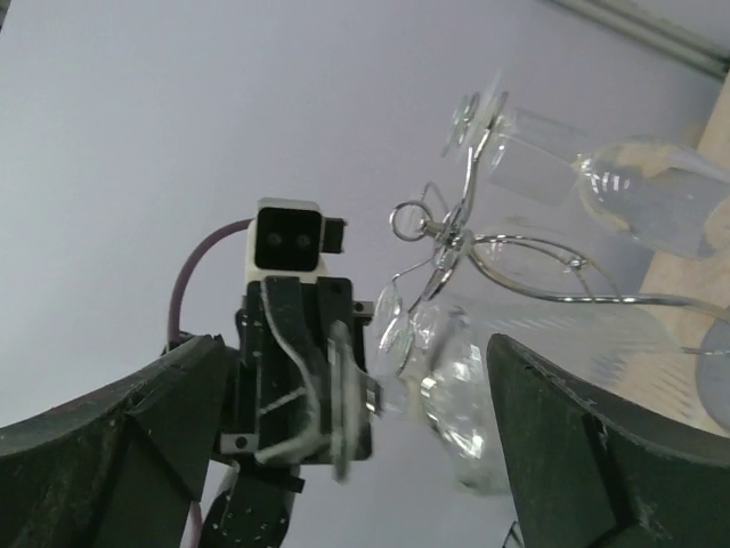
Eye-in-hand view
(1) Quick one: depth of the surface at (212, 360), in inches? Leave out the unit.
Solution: 5.2
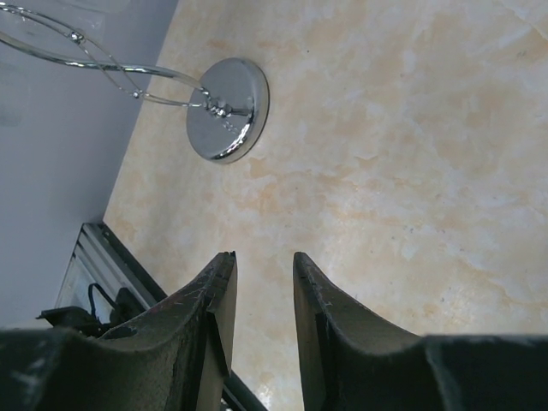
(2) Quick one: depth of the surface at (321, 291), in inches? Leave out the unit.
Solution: 3.9
